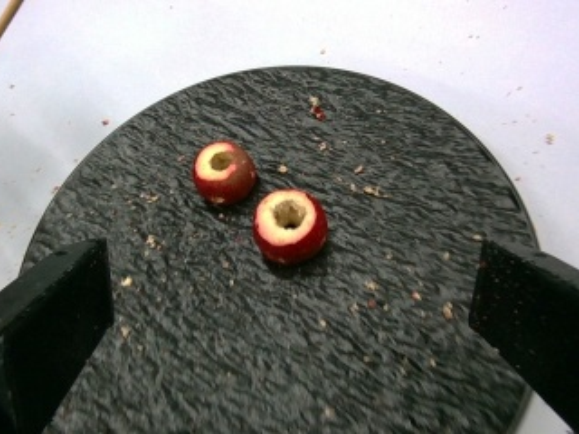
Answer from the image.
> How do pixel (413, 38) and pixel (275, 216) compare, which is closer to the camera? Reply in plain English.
The nearer to the camera, of pixel (413, 38) and pixel (275, 216), is pixel (275, 216).
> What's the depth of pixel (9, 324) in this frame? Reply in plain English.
The camera is separated from pixel (9, 324) by 55 mm.
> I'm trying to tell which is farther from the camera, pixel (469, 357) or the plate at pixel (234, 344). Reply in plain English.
Of pixel (469, 357) and the plate at pixel (234, 344), the more distant from the viewpoint is the plate at pixel (234, 344).
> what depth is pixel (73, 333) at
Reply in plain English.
The camera is separated from pixel (73, 333) by 70 mm.
